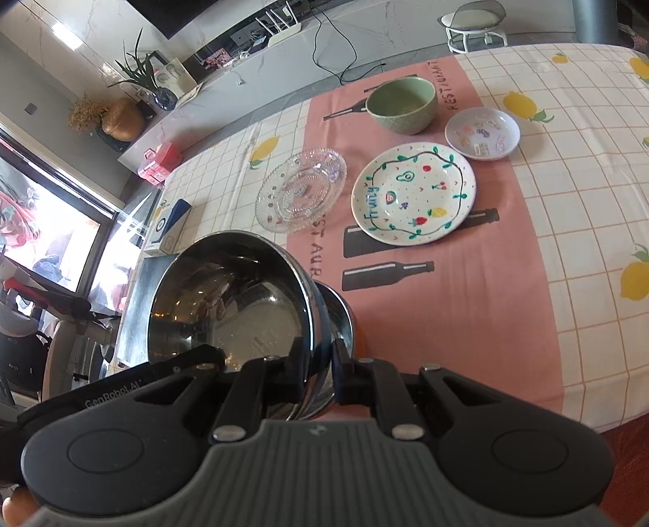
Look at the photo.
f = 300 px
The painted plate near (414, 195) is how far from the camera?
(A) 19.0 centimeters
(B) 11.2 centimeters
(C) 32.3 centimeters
C
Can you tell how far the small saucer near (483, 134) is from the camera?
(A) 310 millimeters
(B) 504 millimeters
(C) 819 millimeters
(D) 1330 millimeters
A
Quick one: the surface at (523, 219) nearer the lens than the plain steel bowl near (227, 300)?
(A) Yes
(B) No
B
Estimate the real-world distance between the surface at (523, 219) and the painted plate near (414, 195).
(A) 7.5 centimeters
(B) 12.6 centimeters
B
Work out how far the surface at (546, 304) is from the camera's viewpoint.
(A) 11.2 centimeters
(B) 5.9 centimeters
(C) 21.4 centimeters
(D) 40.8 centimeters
C
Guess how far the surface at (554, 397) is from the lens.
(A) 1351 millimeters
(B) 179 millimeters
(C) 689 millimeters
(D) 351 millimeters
B
